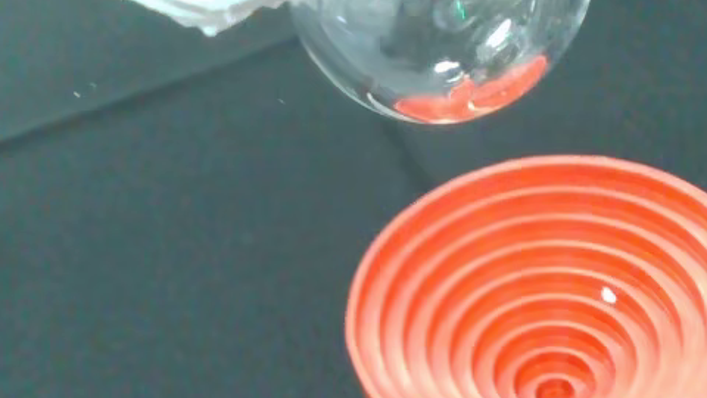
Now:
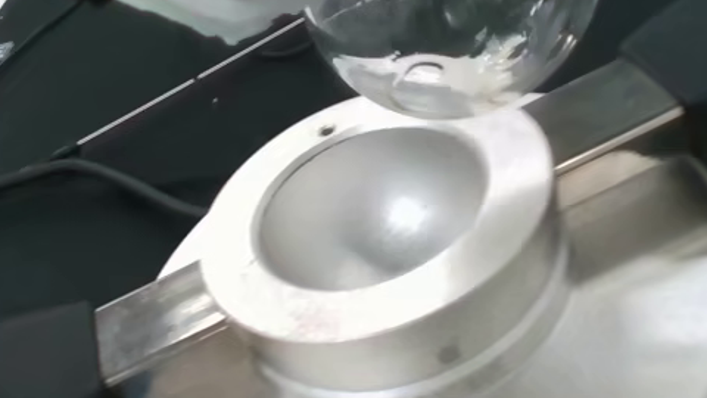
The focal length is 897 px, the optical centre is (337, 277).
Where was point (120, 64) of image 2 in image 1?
out of view
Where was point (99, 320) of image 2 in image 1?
out of view
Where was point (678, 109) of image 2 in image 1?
out of view
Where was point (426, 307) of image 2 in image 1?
out of view
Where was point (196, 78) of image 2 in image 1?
out of view
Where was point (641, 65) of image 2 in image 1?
out of view
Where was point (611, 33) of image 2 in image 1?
out of view
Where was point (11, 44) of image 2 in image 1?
out of view
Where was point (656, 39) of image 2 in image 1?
out of view
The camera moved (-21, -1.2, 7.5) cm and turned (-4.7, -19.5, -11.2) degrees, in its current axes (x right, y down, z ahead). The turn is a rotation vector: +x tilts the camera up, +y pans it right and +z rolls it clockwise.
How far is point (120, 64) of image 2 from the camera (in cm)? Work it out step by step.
In image 1: out of view, so can't triangulate
Depth by eye: about 54.4 cm
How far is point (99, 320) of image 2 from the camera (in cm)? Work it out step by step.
In image 1: out of view, so can't triangulate
Depth by eye: about 19.6 cm
